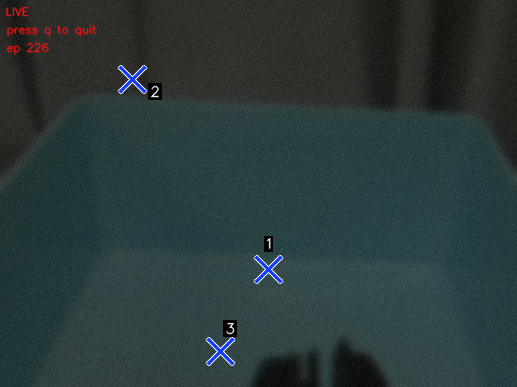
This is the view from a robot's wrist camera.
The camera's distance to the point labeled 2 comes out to 65.7 centimeters.
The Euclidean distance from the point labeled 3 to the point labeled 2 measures 30.5 centimeters.
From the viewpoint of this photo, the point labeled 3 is 42.0 centimeters away.
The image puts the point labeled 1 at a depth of 49.7 centimeters.
